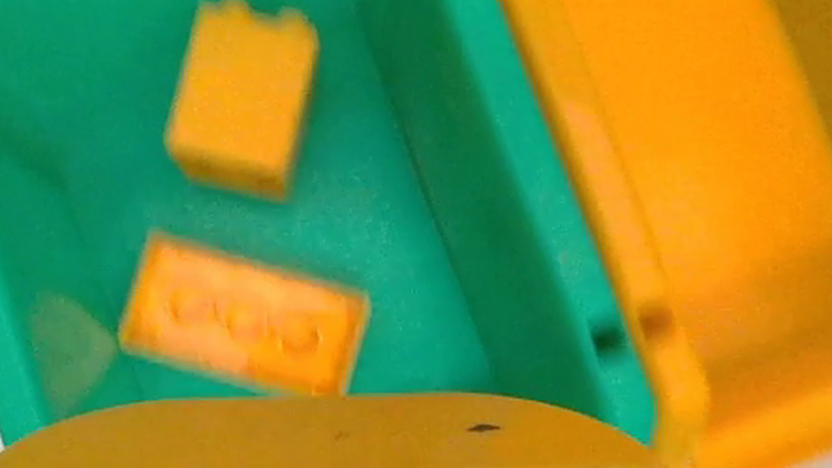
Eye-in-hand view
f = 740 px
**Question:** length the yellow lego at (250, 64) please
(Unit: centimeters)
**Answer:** About 4.6cm

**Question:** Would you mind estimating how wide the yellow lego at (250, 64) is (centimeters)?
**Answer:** About 3.3cm

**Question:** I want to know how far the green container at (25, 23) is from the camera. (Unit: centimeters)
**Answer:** About 17.1cm

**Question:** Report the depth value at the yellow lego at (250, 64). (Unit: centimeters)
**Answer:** About 18.8cm

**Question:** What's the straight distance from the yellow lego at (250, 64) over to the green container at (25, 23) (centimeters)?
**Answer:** About 5.4cm

